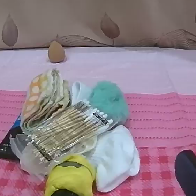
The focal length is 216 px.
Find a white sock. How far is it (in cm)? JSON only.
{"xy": [117, 160], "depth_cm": 23.2}
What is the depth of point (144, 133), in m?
0.31
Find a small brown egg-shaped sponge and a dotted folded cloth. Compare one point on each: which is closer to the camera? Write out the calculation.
Small brown egg-shaped sponge: pixel (56, 52), depth ≈ 51.4 cm
Dotted folded cloth: pixel (41, 100), depth ≈ 29.7 cm
Depths: 29.7 < 51.4
Answer: dotted folded cloth
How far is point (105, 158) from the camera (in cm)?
24.0
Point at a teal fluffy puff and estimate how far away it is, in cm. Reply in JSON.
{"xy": [109, 100], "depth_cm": 31.5}
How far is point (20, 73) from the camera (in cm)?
48.9
